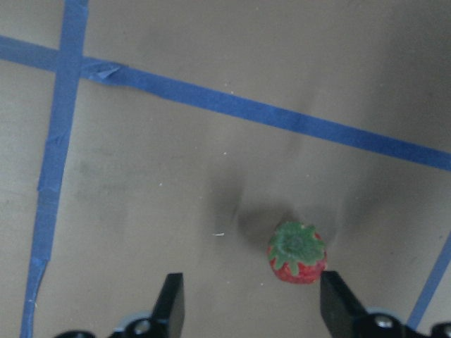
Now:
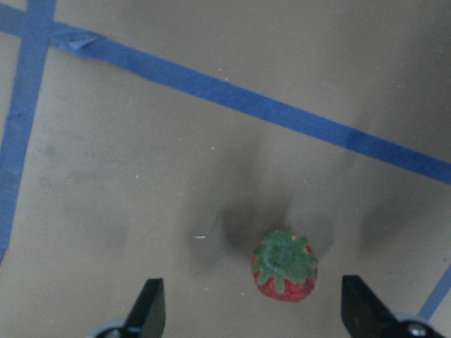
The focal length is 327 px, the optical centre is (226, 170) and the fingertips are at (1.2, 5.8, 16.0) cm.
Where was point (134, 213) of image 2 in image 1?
[160, 218]
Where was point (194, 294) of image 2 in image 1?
[218, 288]
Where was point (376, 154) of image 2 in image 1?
[368, 146]
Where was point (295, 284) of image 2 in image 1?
[308, 266]
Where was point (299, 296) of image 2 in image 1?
[312, 277]
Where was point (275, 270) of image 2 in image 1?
[289, 255]
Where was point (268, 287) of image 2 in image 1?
[283, 271]
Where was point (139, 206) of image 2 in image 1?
[164, 211]
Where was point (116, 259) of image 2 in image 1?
[146, 261]
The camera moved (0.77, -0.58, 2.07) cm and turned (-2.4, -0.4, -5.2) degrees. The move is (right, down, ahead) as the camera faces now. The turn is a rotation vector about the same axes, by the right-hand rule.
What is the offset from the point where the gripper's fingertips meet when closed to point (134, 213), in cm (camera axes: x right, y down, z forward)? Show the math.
Match in image 1: (160, 218)
Lens distortion: small
Without the rotation = (160, 218) rotated by (2.4, 0.4, 5.2) degrees = (159, 198)
Disparity in x = 159 − 134 = 25 px
Pixels from centre = 159 − 226 = -67 px
Depth = (focal length × move right − pixels from centre × move ahead) / disparity = (327 × 0.77 − (-67) × 2.07) / 25 = (251.79 − (-138.69)) / 25 = 390.48 / 25 = 15.6 cm
Right of the camera = (x − centre x) × depth / focal length = (134 − 226) × 15.6 / 327 = -4.4 cm
Down from the camera = (y − centre y) × depth / focal length = (213 − 170) × 15.6 / 327 = 2.1 cm
From the fingertips = (right, down, depth) − fingertips = (-4.4, 2.1, 15.6) − (1.2, 5.8, 16.0) = (-5.6, -3.7, -0.4) cm
Between the fingers? no
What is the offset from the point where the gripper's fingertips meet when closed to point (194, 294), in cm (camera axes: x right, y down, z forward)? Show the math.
Match in image 1: (218, 288)
Lens distortion: small
Without the rotation = (218, 288) rotated by (2.4, 0.4, 5.2) degrees = (210, 272)
Disparity in y = 272 − 294 = -22 px
Pixels from centre = 272 − 170 = 102 px
Depth = (focal length × move down − pixels from centre × move ahead) / disparity = (327 × (-0.58) − 102 × 2.07) / (-22) = (-189.66 − 211.14) / (-22) = -400.8 / (-22) = 18.2 cm
Right of the camera = (x − centre x) × depth / focal length = (194 − 226) × 18.2 / 327 = -1.8 cm
Down from the camera = (y − centre y) × depth / focal length = (294 − 170) × 18.2 / 327 = 6.9 cm
From the fingertips = (right, down, depth) − fingertips = (-1.8, 6.9, 18.2) − (1.2, 5.8, 16.0) = (-3.0, 1.1, 2.2) cm
Between the fingers? no
